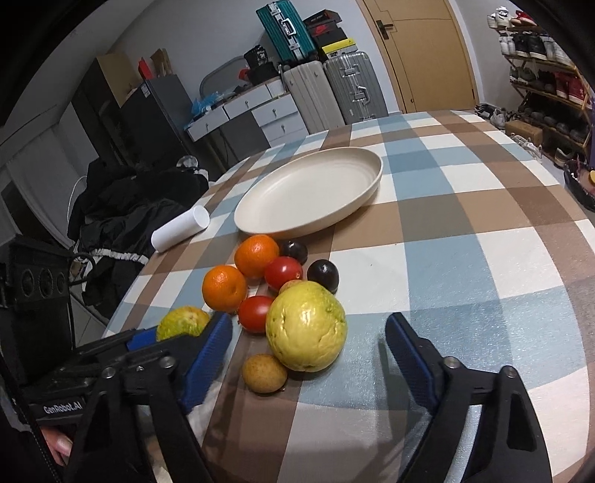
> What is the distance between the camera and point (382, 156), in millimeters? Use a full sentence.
From the look of it, point (382, 156) is 314 millimeters from the camera.
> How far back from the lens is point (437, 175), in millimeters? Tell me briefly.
The distance from the camera to point (437, 175) is 229 millimeters.
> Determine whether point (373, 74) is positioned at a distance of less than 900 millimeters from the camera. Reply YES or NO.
NO.
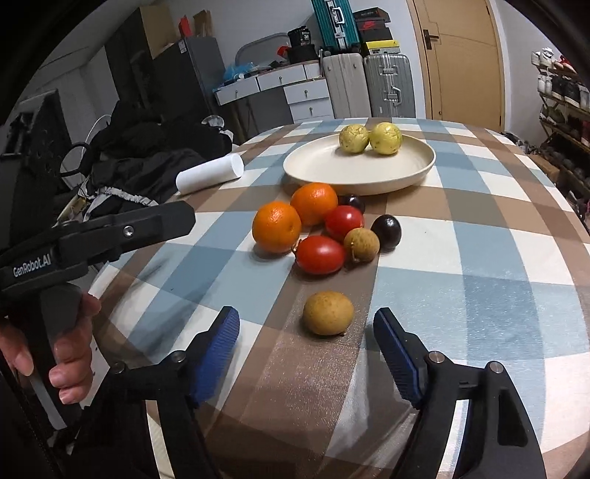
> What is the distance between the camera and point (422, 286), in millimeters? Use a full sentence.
From the look of it, point (422, 286) is 141 millimeters from the camera.
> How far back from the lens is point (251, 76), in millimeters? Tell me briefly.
The distance from the camera to point (251, 76) is 1412 millimeters.
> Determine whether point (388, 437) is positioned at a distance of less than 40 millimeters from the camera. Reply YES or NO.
NO.
